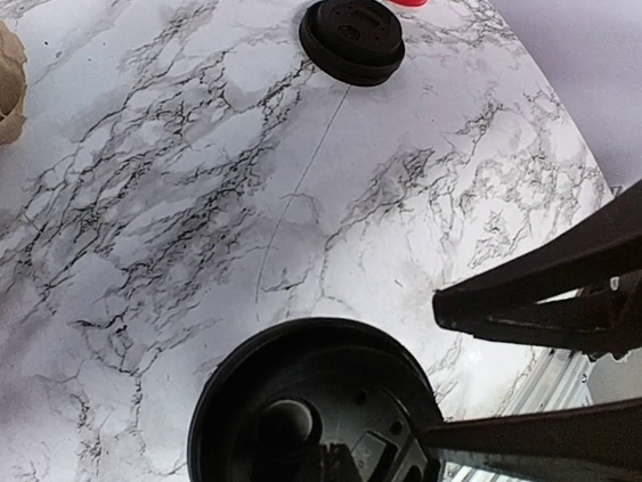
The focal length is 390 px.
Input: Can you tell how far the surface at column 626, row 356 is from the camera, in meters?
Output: That's 0.388 m.
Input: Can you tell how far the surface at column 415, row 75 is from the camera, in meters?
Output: That's 0.324 m.
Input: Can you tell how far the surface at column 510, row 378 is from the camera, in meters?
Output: That's 0.287 m.
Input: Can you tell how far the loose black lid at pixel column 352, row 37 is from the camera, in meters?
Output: That's 0.270 m.
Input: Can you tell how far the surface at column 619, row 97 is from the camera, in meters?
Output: That's 0.408 m.
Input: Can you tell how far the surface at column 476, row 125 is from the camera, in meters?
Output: That's 0.341 m.
